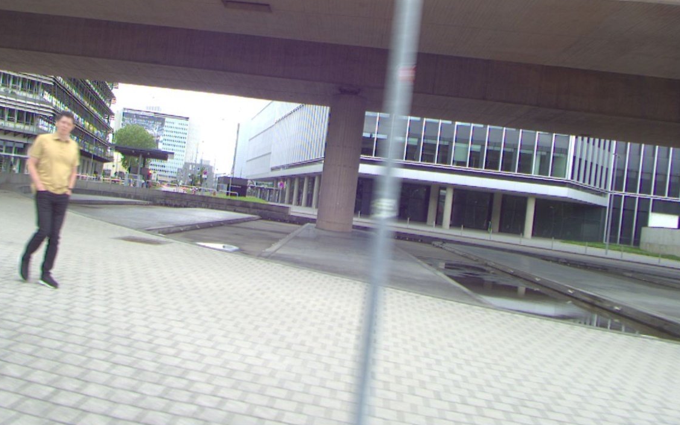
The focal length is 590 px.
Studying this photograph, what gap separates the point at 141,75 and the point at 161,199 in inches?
409

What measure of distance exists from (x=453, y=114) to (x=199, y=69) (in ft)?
50.8

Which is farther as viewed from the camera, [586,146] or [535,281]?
[586,146]

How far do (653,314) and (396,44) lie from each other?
11933mm

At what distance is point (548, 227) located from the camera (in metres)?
71.2

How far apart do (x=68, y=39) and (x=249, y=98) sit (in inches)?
460

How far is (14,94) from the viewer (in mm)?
73847

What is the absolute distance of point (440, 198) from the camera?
72.1 m

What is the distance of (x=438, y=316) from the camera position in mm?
8174

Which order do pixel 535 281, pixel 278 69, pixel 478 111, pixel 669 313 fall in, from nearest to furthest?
pixel 669 313 → pixel 535 281 → pixel 278 69 → pixel 478 111

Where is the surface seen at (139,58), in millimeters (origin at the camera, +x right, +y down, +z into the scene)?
(-11256, -8289, 32188)

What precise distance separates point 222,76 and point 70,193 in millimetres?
28125

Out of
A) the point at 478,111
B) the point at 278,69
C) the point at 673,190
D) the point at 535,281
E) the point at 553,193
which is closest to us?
the point at 535,281

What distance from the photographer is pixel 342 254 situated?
16285mm

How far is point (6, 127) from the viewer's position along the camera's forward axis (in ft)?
246

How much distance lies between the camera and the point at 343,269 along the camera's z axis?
40.9 feet

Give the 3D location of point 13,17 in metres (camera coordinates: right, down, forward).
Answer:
(-18.75, -10.78, 32.24)

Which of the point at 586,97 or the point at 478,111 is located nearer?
the point at 586,97

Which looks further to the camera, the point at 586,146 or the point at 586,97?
the point at 586,146

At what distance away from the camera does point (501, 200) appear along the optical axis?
69917 millimetres

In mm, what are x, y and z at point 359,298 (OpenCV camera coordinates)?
(256, 1167, 8492)

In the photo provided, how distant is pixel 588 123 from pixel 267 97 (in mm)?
18957

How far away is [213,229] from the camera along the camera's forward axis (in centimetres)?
2430
